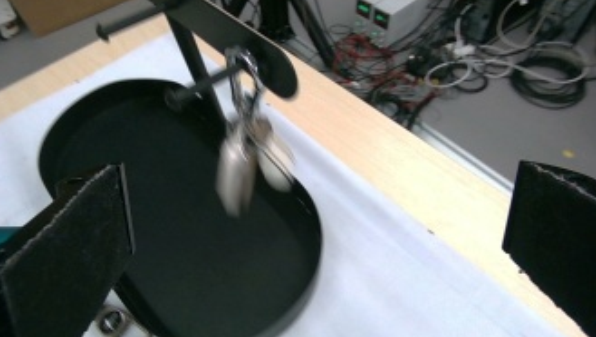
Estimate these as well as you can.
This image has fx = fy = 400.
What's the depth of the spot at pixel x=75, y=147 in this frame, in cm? about 37.8 centimetres
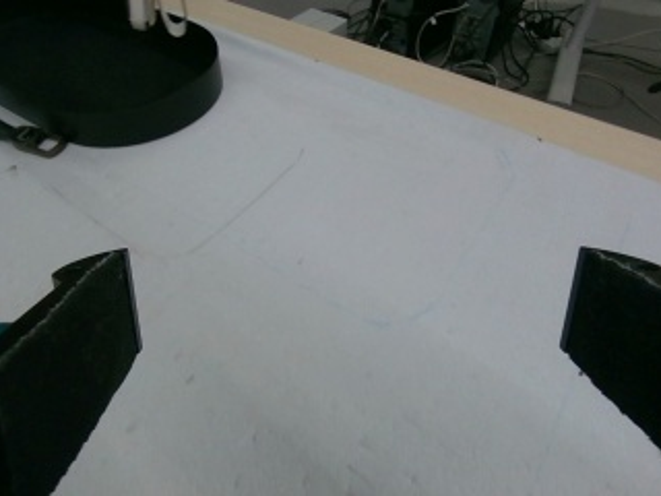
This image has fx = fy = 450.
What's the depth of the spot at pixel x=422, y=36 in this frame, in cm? about 155.0 centimetres
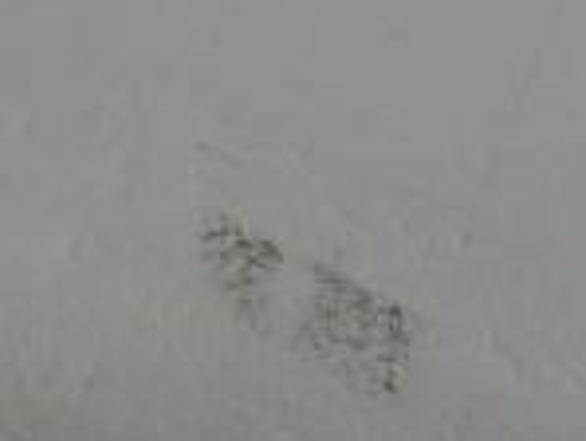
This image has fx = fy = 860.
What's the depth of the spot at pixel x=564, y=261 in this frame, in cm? about 19.9 centimetres
